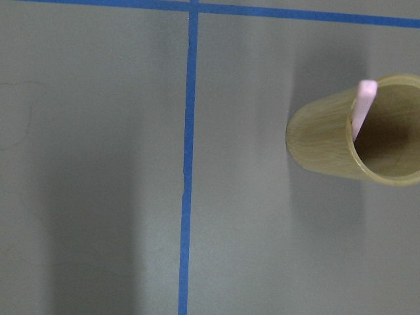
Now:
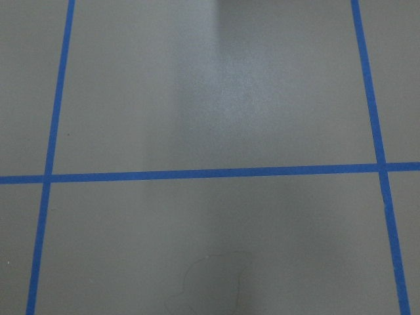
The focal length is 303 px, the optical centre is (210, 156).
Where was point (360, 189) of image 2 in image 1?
[167, 28]
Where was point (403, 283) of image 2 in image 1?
[192, 122]
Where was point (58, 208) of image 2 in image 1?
out of view
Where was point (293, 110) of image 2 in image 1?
out of view
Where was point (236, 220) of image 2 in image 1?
[32, 49]
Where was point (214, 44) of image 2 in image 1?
out of view
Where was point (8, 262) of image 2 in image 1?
out of view
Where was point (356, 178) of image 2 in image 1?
[165, 16]
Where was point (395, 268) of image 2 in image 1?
[187, 107]
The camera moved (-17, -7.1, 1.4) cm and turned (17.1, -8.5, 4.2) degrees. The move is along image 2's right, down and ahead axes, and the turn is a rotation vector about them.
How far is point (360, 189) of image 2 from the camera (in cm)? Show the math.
In image 1: (167, 28)
Lens distortion: small
With the camera's turn undone = (167, 28) rotated by (-17.1, 8.5, -4.2) degrees = (209, 128)
Disparity in x = 209 − 360 = -151 px
Pixels from centre = 209 − 210 = -1 px
Depth = (focal length × move right − pixels from centre × move ahead) / disparity = (303 × (-17) − (-1) × 1.4) / (-151) = (-5151 − (-1.4)) / (-151) = -5149.6 / (-151) = 34.1 cm
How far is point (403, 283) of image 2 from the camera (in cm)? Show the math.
In image 1: (192, 122)
Lens distortion: small
With the camera's turn undone = (192, 122) rotated by (-17.1, 8.5, -4.2) degrees = (238, 213)
Disparity in x = 238 − 403 = -165 px
Pixels from centre = 238 − 210 = 28 px
Depth = (focal length × move right − pixels from centre × move ahead) / disparity = (303 × (-17) − 28 × 1.4) / (-165) = (-5151 − 39.2) / (-165) = -5190.2 / (-165) = 31.5 cm
